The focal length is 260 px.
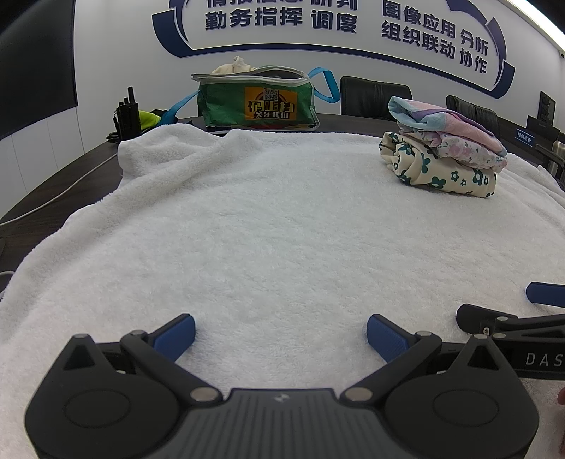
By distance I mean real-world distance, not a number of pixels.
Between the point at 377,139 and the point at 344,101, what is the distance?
1.123m

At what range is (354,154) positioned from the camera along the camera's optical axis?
422 millimetres

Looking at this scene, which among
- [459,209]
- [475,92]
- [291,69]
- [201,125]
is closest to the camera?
[459,209]

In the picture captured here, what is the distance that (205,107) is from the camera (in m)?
0.552

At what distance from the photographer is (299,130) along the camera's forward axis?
23.31 inches

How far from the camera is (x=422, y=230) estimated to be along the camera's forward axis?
0.795 ft

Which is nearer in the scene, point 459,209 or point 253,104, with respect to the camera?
point 459,209

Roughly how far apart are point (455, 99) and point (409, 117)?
1.492m

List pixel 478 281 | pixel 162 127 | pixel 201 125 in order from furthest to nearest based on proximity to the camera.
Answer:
pixel 201 125, pixel 162 127, pixel 478 281

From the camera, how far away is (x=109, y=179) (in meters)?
0.361

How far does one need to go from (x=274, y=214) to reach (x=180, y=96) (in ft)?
8.282

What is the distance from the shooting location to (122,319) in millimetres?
148

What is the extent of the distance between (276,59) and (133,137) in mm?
2042

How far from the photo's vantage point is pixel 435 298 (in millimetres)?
171

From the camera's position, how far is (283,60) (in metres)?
1.915

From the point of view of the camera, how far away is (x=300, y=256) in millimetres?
206

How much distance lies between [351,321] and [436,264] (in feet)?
0.353

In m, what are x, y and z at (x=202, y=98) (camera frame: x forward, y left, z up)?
(0.544, 0.201, 0.392)

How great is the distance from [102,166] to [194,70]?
86.40 inches

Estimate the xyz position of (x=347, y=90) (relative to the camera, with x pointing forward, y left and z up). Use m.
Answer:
(1.344, -0.390, 1.020)

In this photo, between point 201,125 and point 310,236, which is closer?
point 310,236

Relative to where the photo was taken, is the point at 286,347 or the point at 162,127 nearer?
the point at 286,347

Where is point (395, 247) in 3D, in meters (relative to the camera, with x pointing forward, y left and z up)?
(0.220, -0.099, 0.008)
